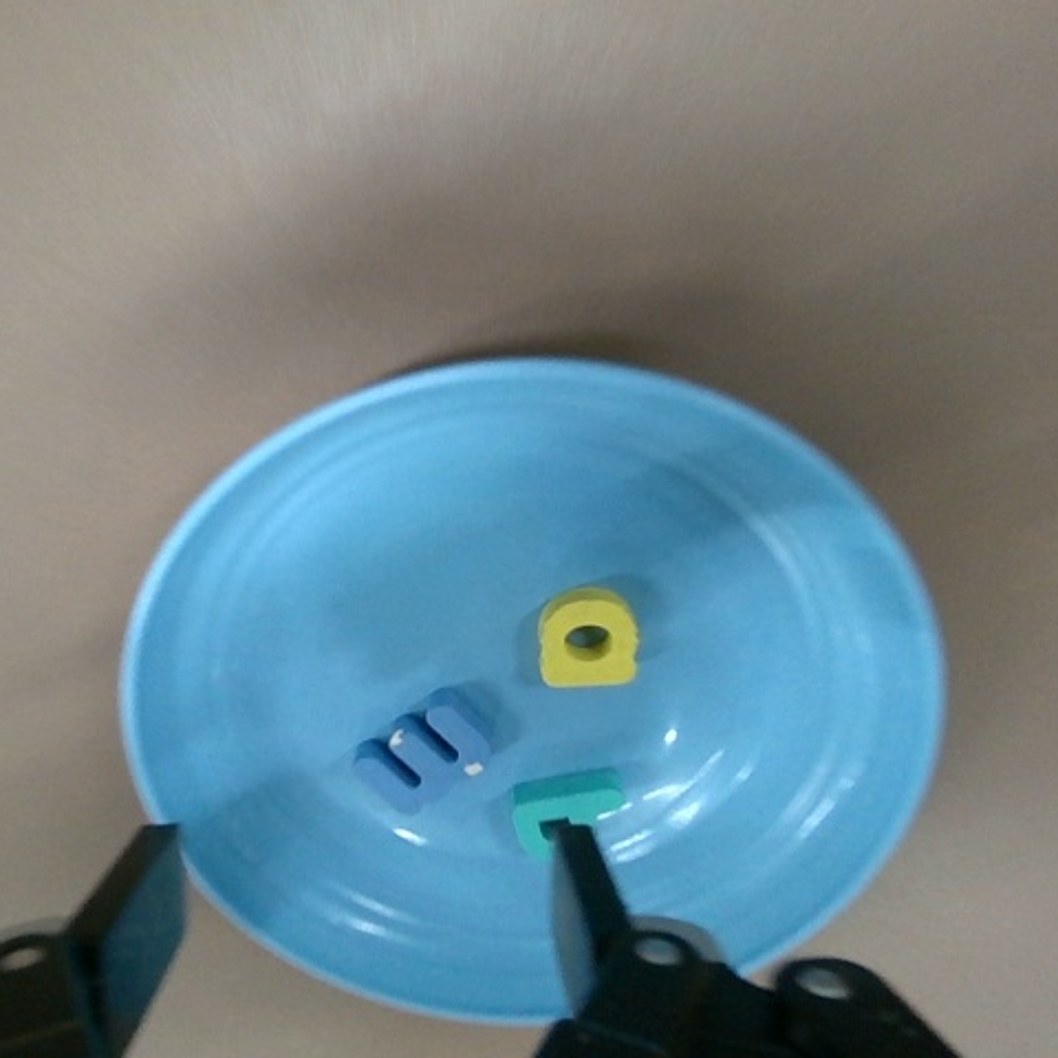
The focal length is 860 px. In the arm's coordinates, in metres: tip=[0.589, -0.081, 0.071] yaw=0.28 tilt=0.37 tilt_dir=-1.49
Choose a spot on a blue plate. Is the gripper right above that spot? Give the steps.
Blue plate: pixel (373, 563)
Spot straight below the gripper: (401, 659)
Gap right in the image ≈ -0.007 m
Gap up in the image ≈ 0.028 m
Image right, in the arm's axes = (cos(yaw), sin(yaw)) = (cos(0.28), sin(0.28)) = (0.961, 0.276)
Image up, in the arm's axes = (-sin(yaw), cos(yaw)) = (-0.276, 0.961)
Move = gap right * image right + gap up * image up = -0.007 * (0.961, 0.276) + 0.028 * (-0.276, 0.961) = (-0.014, 0.025) m
Target = tip + move = (0.589, -0.081) + (-0.014, 0.025) = (0.575, -0.056) m
Length of the move = sqrt((-0.014)^2 + 0.025^2) = 0.029 m
Lined up (within 0.02 m)? 0.029 >= 0.02, so no
